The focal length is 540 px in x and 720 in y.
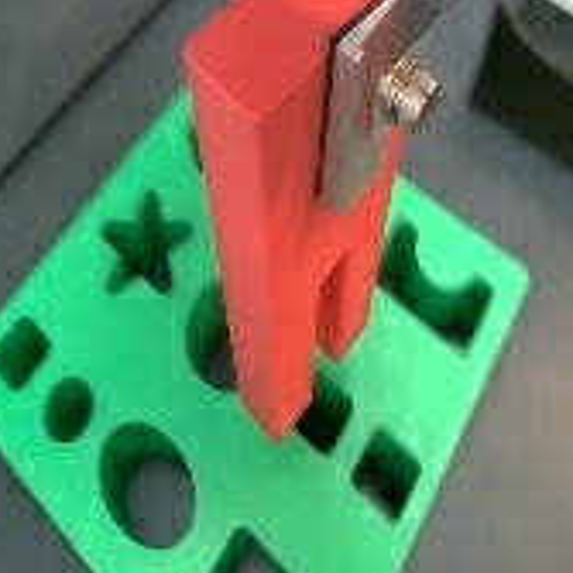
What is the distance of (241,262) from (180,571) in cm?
14.5

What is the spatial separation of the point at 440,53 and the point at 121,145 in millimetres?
260

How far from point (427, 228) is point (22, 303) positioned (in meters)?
0.235

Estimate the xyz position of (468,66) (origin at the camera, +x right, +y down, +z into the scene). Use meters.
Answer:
(0.146, -0.132, 0.427)

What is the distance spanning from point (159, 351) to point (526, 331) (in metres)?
0.227

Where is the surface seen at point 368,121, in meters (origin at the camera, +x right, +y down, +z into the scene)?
(0.020, -0.029, 0.127)

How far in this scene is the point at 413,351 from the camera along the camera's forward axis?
28.9 cm

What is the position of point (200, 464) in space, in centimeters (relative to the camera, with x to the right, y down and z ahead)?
(-4.3, 6.6, 26.9)

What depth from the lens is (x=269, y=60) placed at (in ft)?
0.392

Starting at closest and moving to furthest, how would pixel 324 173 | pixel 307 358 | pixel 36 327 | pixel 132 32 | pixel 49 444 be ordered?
pixel 324 173
pixel 307 358
pixel 49 444
pixel 36 327
pixel 132 32

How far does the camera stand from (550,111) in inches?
14.55

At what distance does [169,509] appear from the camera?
309mm

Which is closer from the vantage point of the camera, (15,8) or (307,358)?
(307,358)

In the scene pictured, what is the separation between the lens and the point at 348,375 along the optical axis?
0.285 m

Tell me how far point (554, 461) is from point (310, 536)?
0.155 meters

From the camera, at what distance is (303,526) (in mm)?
258

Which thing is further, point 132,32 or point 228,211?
point 132,32

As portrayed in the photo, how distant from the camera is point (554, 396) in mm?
330

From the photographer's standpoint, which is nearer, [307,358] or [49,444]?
[307,358]

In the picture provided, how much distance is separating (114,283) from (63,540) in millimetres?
112

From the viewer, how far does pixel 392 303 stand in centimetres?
29.8

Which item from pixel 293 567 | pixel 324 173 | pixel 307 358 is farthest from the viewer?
pixel 293 567

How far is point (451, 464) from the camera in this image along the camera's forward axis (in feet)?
1.040
